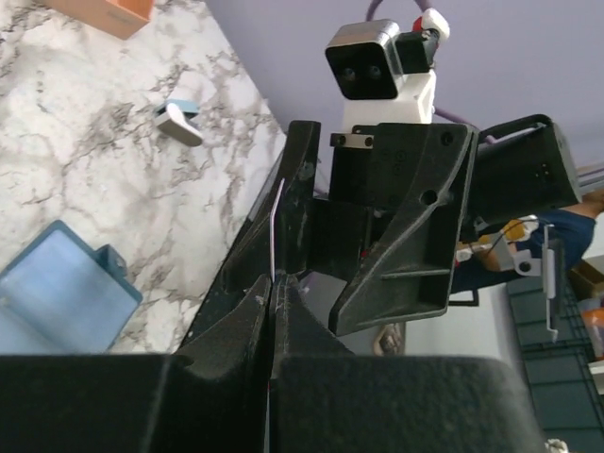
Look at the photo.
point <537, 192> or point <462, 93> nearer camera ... point <537, 192>
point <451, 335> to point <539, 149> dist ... 255.7 cm
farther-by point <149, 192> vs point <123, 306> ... 8.4 cm
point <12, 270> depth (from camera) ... 29.3 cm
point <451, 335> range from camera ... 258.2 cm
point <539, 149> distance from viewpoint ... 26.5 cm
